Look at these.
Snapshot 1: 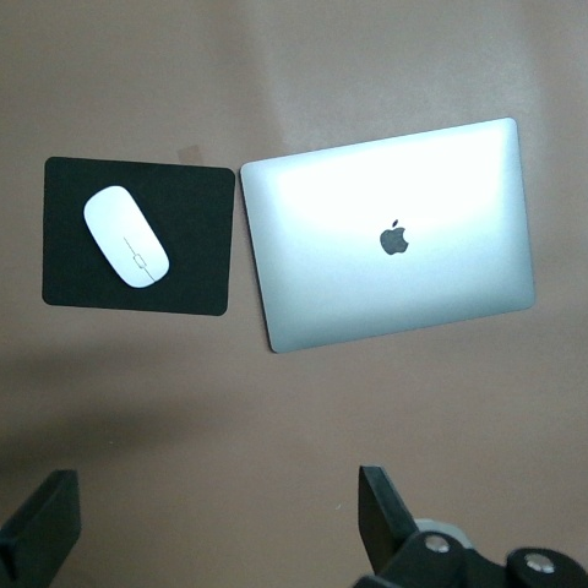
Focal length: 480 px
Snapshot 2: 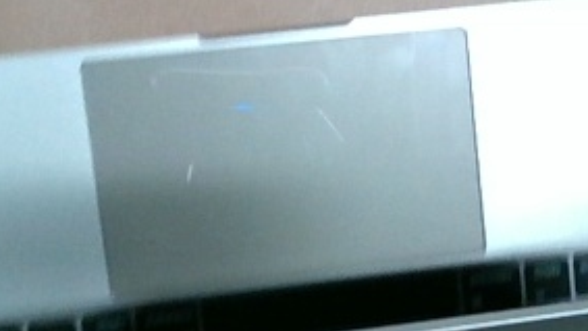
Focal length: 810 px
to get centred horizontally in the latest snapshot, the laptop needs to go right.
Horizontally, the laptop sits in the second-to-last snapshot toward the right.
